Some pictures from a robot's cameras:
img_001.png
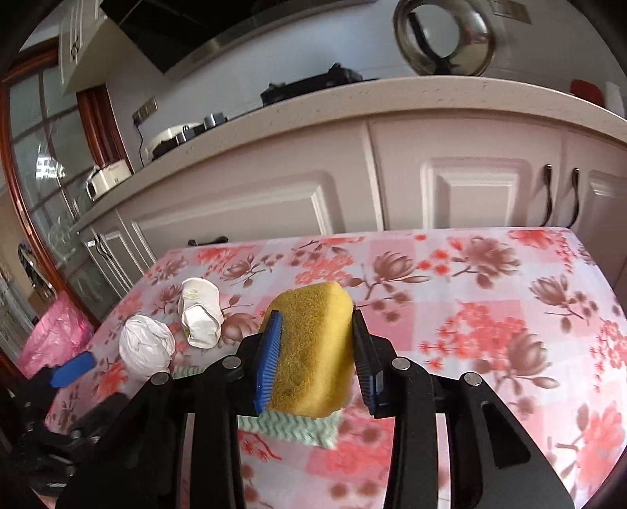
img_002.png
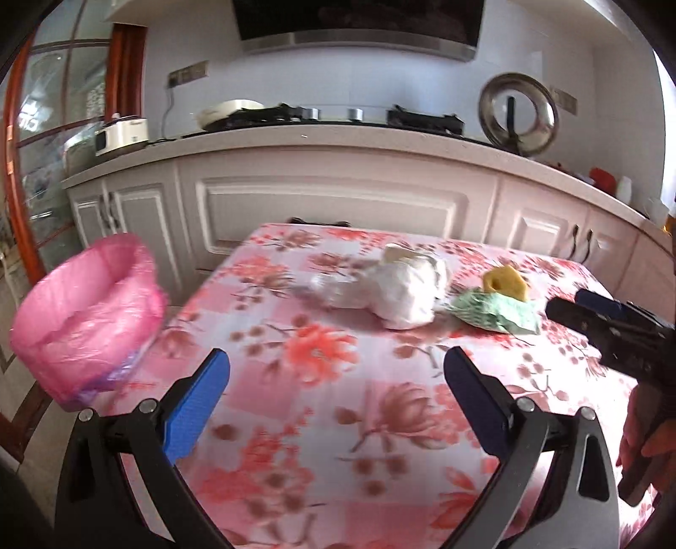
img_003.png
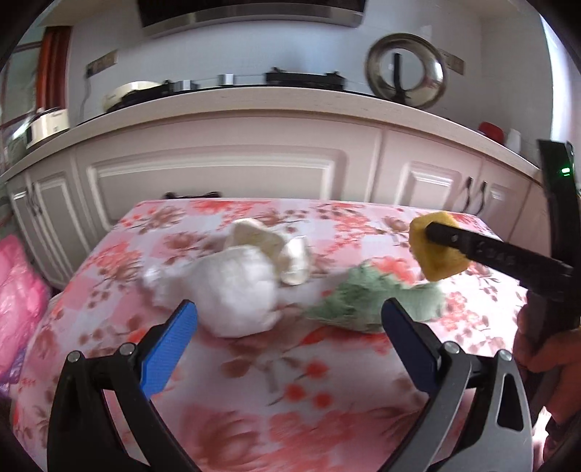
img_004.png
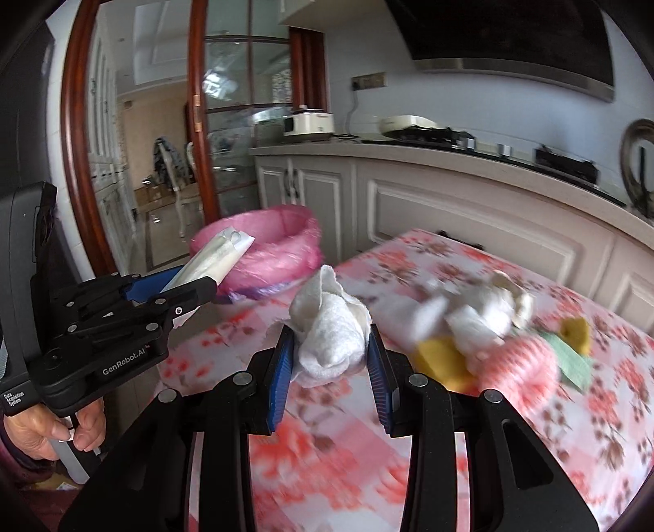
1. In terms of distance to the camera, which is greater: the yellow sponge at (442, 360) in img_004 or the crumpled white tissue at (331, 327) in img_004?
The yellow sponge
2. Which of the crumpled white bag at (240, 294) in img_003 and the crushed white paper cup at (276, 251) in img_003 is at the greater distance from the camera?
The crushed white paper cup
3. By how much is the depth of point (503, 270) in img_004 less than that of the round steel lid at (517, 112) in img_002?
0.133 m
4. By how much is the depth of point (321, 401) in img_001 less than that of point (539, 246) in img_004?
0.303 m
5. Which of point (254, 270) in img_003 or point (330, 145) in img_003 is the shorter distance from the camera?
Point (254, 270) in img_003
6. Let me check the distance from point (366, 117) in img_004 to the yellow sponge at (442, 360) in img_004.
About 1.404 m
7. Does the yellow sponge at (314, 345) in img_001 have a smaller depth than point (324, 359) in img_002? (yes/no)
Yes
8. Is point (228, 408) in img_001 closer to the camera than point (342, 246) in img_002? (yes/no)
Yes
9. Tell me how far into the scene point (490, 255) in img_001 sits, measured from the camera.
About 0.231 m
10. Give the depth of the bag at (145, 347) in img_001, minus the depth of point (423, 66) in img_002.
-0.538 m
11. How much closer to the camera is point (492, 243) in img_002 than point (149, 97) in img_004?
2.598 m
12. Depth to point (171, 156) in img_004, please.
About 2.018 m
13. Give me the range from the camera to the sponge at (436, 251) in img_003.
About 0.175 m
